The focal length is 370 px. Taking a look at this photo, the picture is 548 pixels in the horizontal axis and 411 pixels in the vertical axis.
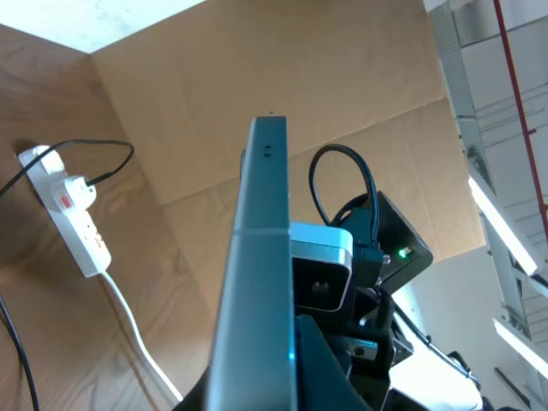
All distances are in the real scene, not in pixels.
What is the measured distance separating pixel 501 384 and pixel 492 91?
3123 millimetres

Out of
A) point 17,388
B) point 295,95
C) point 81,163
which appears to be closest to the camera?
point 17,388

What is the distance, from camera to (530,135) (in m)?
3.029

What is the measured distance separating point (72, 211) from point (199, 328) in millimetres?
533

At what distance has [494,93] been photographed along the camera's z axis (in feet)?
9.844

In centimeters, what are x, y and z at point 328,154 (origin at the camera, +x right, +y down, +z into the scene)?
(13.6, -12.8, 93.9)

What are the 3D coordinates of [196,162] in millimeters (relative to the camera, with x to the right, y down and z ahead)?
(-198, -110, 950)

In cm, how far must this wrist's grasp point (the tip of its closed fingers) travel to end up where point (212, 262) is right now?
95.3

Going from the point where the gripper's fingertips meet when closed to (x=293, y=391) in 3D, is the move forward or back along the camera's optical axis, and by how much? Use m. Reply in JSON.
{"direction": "back", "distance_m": 0.037}

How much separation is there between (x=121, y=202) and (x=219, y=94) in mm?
347

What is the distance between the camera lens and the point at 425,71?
2.884ft

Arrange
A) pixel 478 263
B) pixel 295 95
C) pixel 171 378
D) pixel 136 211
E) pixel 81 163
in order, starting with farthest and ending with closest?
pixel 478 263 → pixel 295 95 → pixel 136 211 → pixel 171 378 → pixel 81 163

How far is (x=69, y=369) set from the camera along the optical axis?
1.516ft

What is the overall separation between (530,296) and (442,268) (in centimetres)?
81.9

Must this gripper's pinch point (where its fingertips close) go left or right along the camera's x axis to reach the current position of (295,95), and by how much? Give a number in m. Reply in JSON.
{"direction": "right", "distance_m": 0.052}

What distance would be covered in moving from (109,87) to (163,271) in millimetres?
468

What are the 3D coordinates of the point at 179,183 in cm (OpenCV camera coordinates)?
(-24.6, -5.8, 96.6)

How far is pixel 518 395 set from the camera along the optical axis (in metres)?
4.053

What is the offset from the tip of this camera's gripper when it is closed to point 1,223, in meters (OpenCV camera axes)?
(-0.330, -0.012, 0.348)

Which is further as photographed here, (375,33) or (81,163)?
(375,33)

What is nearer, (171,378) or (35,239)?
(35,239)

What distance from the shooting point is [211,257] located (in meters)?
1.021

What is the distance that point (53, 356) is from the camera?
445mm

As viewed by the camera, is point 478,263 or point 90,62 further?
point 478,263

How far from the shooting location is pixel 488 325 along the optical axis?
12.597ft

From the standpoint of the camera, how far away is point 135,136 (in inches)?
36.81

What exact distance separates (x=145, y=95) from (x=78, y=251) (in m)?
0.492
